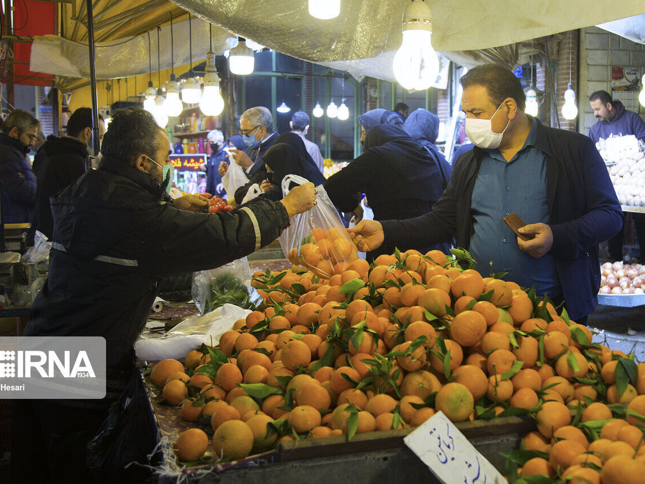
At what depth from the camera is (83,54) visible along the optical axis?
7.39m

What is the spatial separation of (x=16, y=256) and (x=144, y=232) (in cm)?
175

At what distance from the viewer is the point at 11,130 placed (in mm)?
5656

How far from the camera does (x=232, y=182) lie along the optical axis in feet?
19.6

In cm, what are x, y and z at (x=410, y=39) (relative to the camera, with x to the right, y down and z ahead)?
(50, -114, 339)

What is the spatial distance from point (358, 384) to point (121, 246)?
3.21 ft

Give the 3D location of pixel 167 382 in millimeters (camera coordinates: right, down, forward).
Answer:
(-455, 410, 1766)

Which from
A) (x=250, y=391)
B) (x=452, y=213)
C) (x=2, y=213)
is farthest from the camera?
(x=2, y=213)

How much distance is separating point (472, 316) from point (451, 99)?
43.7 feet

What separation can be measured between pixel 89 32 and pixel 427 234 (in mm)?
2885

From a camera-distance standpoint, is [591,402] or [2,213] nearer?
[591,402]

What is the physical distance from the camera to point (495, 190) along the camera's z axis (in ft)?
8.80

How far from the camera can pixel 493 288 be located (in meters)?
1.69

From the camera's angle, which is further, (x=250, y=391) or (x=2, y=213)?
(x=2, y=213)

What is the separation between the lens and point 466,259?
86.1 inches

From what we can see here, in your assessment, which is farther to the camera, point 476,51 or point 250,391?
point 476,51

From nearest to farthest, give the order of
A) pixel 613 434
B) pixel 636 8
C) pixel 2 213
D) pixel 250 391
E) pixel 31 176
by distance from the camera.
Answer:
pixel 613 434, pixel 250 391, pixel 636 8, pixel 2 213, pixel 31 176

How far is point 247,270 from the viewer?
9.83 ft

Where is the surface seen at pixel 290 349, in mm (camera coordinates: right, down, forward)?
(-87, 296, 1656)

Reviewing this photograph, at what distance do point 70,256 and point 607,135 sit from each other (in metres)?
7.75

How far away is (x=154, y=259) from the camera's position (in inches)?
80.2

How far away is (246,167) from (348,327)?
4760 mm

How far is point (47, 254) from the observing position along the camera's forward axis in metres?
3.42
